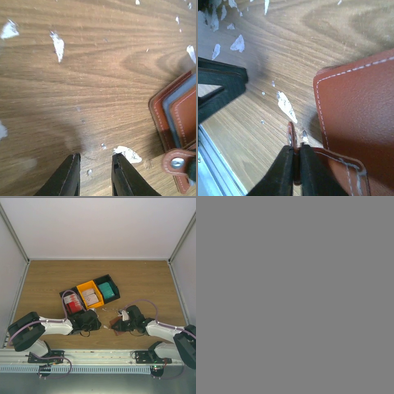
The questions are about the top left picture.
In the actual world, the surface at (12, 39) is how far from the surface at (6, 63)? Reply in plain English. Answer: It's about 1.2 cm.
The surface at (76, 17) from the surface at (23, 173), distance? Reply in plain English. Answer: About 8.8 cm, straight-line.
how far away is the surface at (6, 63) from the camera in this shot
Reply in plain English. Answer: 8.2 cm from the camera.
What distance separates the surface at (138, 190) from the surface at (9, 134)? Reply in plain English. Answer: About 6.2 cm, straight-line.
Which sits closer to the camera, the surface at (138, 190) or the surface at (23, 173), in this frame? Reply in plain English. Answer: The surface at (138, 190) is closer to the camera.
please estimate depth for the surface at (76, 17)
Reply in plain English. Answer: That's 10.2 cm.
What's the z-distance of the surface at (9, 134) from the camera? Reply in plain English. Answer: I'd estimate 8.3 cm.
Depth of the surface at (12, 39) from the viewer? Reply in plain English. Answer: The camera is 8.3 cm from the surface at (12, 39).
